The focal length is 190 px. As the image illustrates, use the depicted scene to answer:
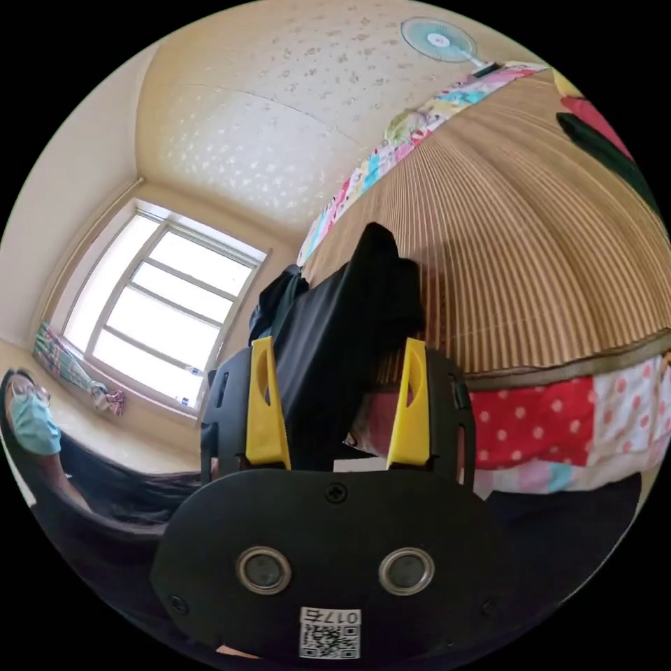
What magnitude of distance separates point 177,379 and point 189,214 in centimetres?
174.9

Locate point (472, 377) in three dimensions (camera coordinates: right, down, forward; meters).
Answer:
(0.123, 0.031, 0.146)

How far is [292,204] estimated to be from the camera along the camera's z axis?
61.70 inches

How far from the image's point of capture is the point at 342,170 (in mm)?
1169

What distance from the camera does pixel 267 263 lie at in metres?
1.902

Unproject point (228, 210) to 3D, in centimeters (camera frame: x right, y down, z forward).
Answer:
(-117.9, -147.6, 169.0)

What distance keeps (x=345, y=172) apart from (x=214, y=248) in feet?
5.270

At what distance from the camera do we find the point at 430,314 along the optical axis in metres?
0.214

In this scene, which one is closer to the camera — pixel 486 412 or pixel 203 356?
pixel 486 412

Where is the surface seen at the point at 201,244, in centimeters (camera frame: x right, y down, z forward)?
(-151.5, -111.8, 176.8)

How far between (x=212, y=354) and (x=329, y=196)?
178.5cm

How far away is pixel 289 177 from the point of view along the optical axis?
129.8 cm

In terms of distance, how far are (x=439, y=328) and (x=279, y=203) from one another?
79.55 inches

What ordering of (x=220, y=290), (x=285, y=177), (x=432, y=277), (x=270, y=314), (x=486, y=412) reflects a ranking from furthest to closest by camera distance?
(x=220, y=290) → (x=285, y=177) → (x=270, y=314) → (x=432, y=277) → (x=486, y=412)

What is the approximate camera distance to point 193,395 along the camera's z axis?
4.998ft

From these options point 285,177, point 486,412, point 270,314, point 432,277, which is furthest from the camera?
point 285,177

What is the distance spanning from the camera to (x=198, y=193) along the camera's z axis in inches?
58.07

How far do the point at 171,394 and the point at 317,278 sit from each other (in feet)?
5.814

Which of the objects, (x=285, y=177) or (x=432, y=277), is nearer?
(x=432, y=277)

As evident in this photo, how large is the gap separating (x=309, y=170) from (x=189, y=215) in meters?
1.424

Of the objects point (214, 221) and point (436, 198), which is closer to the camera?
point (436, 198)

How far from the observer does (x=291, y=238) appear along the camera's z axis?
1.986 meters

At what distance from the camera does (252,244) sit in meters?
1.851
